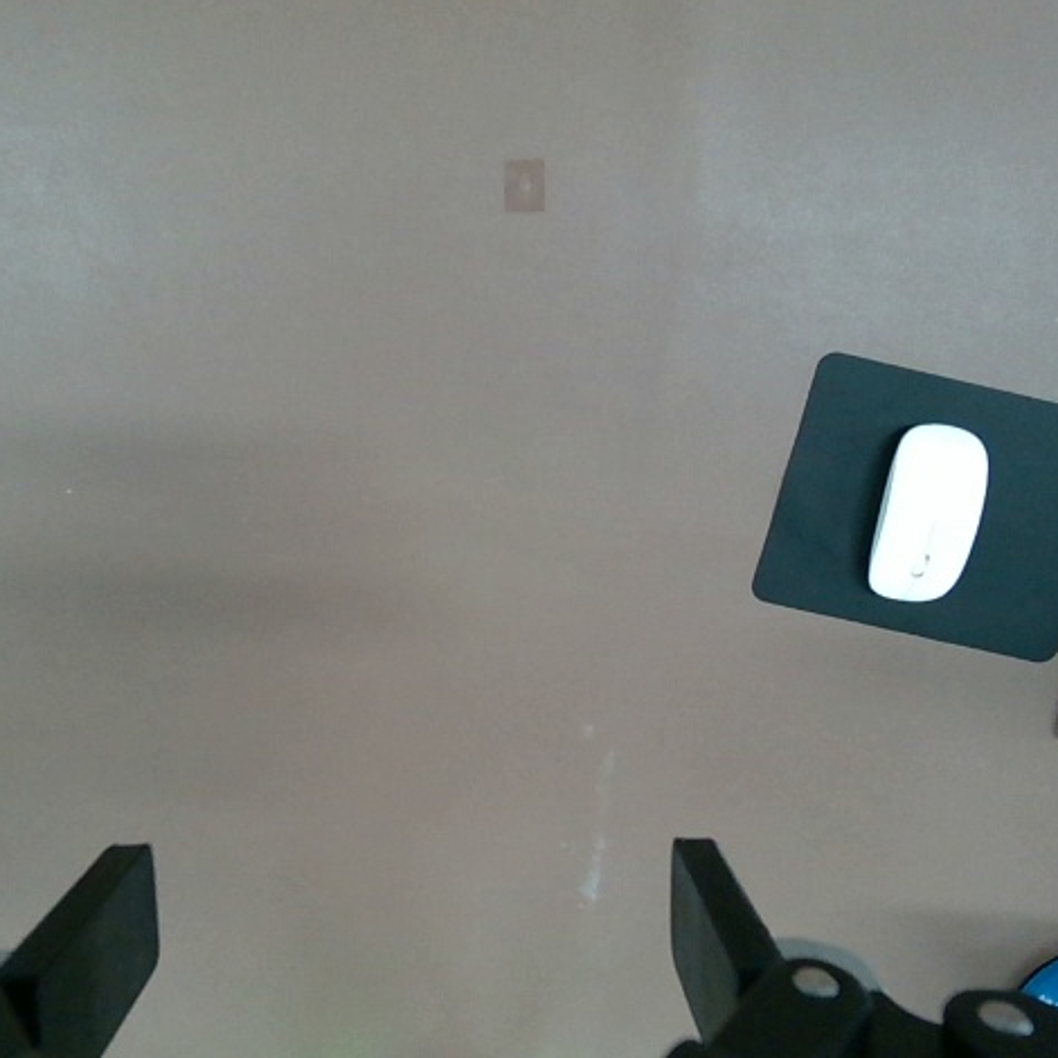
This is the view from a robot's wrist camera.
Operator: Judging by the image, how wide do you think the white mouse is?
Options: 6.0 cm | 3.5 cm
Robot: 6.0 cm
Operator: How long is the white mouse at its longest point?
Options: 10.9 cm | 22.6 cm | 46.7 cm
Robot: 10.9 cm
